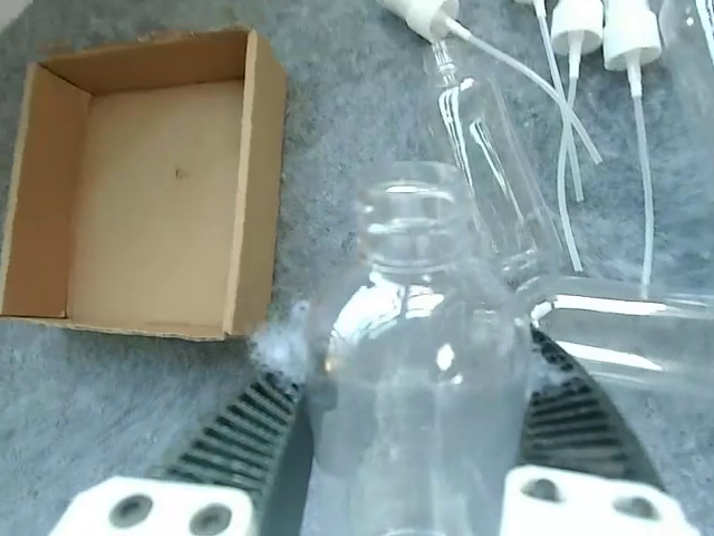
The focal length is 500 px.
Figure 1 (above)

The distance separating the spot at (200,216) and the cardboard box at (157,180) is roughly 1.5 in.
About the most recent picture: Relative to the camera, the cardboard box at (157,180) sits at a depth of 12.0 in.
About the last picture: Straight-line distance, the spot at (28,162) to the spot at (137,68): 3.3 in.
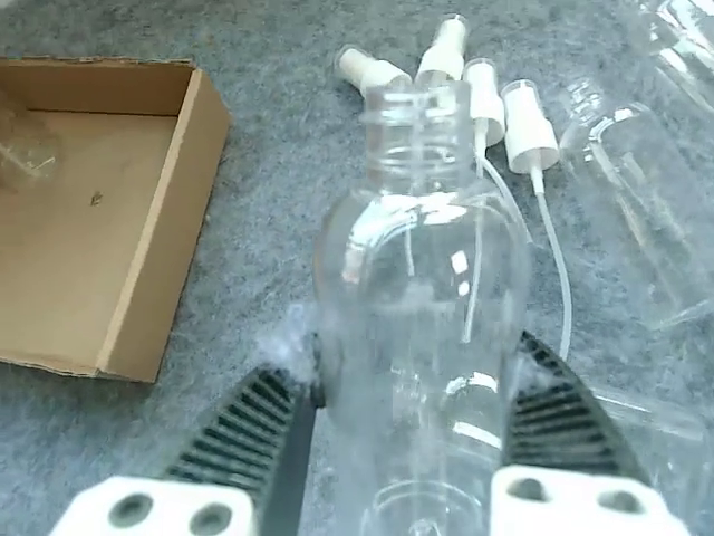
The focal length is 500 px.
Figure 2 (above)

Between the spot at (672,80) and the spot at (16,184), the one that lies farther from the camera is the spot at (16,184).
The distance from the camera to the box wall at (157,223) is 8.7 in.
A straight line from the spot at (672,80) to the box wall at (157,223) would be 10.0 in long.
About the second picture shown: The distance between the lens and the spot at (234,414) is 3.9 in.
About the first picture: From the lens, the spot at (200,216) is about 11.6 in away.
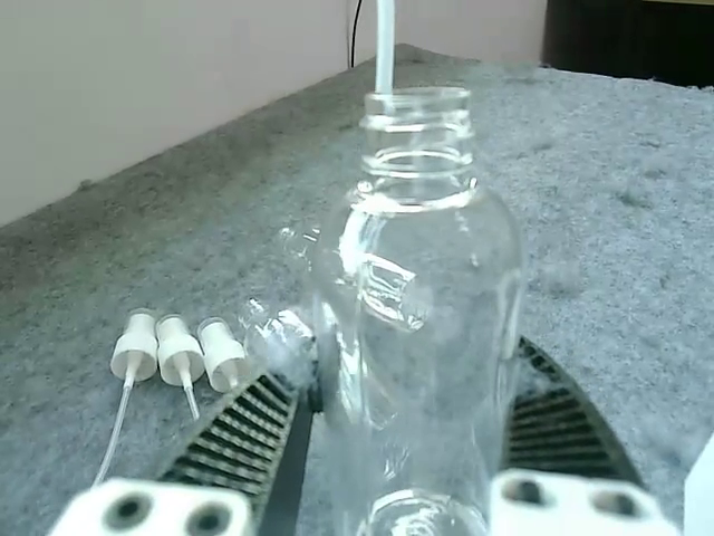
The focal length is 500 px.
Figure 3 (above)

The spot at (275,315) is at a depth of 11.9 in.
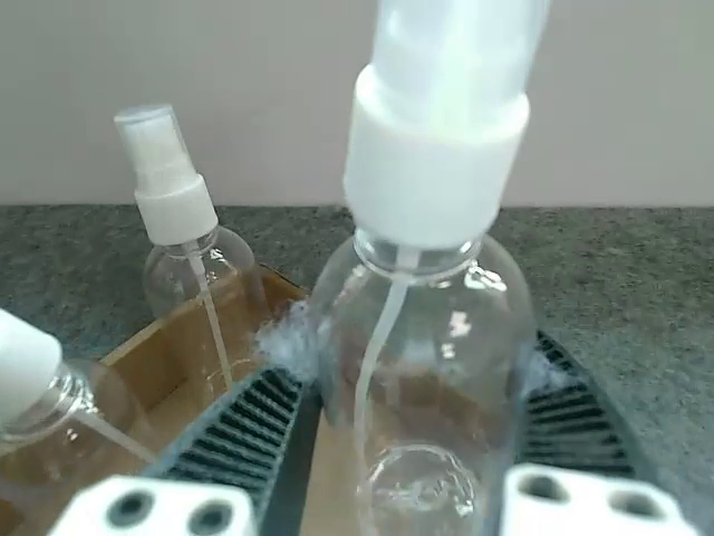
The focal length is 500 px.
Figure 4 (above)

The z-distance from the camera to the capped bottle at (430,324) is 3.4 in.
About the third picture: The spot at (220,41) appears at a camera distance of 20.5 in.
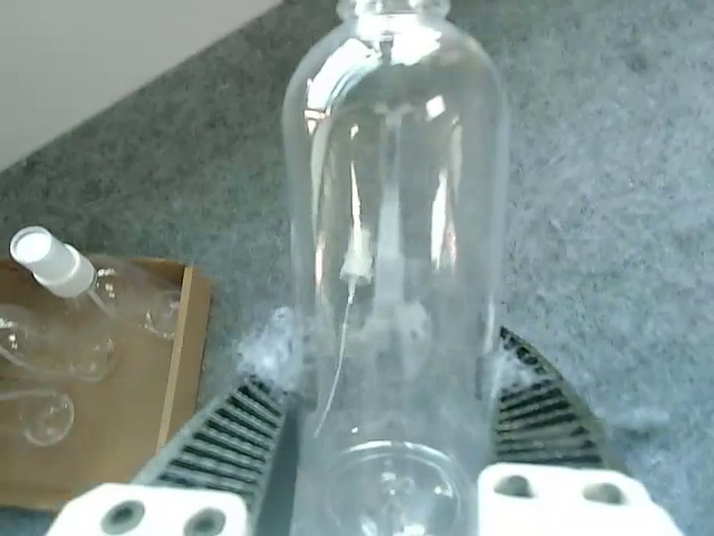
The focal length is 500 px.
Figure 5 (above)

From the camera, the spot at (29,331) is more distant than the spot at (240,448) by 10.8 in.
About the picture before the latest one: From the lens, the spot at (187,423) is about 9.0 in away.
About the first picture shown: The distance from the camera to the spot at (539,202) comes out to 9.4 in.
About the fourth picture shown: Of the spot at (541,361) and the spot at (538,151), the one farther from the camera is the spot at (538,151).
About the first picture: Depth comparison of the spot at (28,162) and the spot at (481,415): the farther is the spot at (28,162).
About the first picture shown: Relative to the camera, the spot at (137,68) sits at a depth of 11.6 in.
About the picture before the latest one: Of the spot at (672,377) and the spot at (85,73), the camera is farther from the spot at (85,73).
